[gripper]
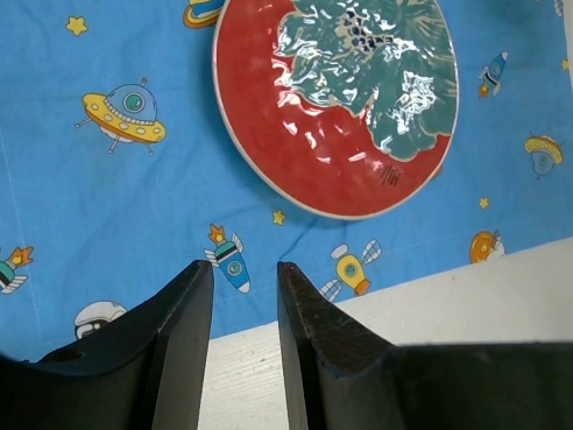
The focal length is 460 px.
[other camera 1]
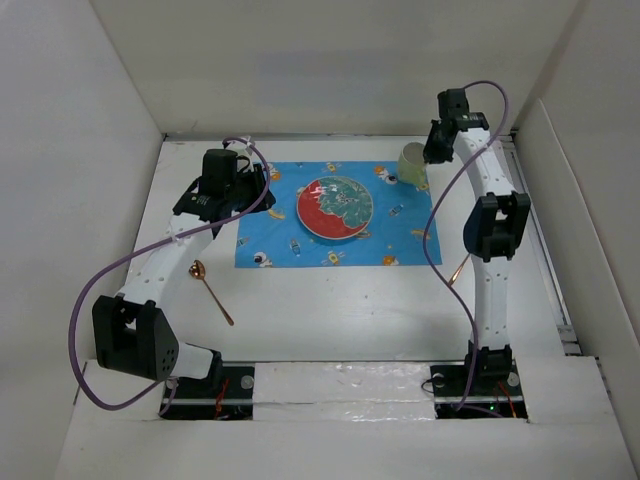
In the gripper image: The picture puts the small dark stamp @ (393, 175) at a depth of 37.5 cm.
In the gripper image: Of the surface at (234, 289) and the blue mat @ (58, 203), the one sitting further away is the surface at (234, 289).
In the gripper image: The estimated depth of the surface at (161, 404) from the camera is 7.5 cm.
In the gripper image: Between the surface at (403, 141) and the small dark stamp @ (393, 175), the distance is 3.1 cm.
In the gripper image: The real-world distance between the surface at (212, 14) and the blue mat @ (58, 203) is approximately 17.1 cm.
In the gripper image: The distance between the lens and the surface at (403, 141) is 38.3 cm.
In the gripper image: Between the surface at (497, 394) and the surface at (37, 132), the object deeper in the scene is the surface at (37, 132).
